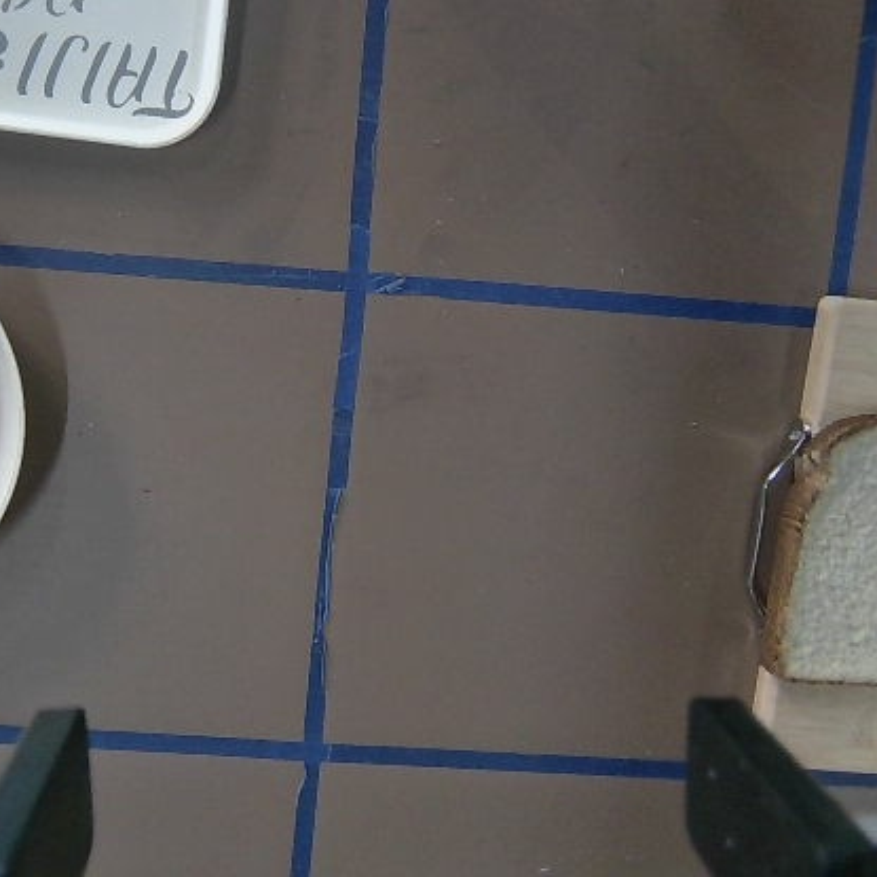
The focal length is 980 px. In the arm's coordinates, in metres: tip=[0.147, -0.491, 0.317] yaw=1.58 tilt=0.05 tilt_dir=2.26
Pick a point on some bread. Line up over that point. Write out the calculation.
Bread: pixel (875, 582)
Going straight down, the gripper lands at: (310, 448)
Gap right in the image ≈ 0.271 m
Gap up in the image ≈ -0.068 m
Image right, in the arm's axes = (cos(yaw), sin(yaw)) = (cos(1.58), sin(1.58)) = (-0.009, 1.000)
Image up, in the arm's axes = (-sin(yaw), cos(yaw)) = (-1.000, -0.009)
Move = gap right × image right + gap up × image up = 0.271 × (-0.009, 1.000) + (-0.068) × (-1.000, -0.009) = (0.066, 0.272) m
Goal = tip + move = (0.147, -0.491) + (0.066, 0.272) = (0.213, -0.219) m
Distance to move = √(0.066² + 0.272²) = 0.280 m
Already lined up (within 0.02 m)? 0.280 ≥ 0.02, so no
